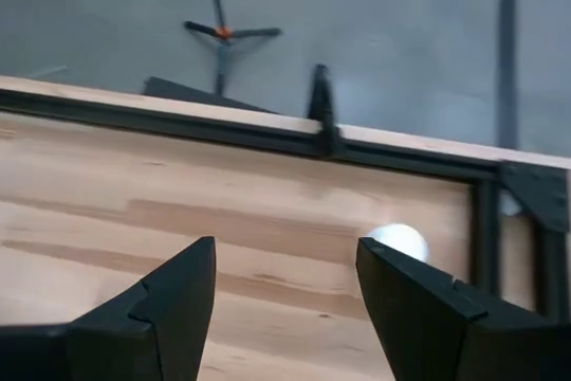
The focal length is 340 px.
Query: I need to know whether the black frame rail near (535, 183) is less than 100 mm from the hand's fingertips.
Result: No.
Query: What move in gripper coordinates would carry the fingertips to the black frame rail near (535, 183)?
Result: Right by 241 mm, down by 46 mm and forward by 198 mm.
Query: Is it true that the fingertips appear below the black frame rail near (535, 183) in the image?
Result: Yes.
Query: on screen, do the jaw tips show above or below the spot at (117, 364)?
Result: Above.
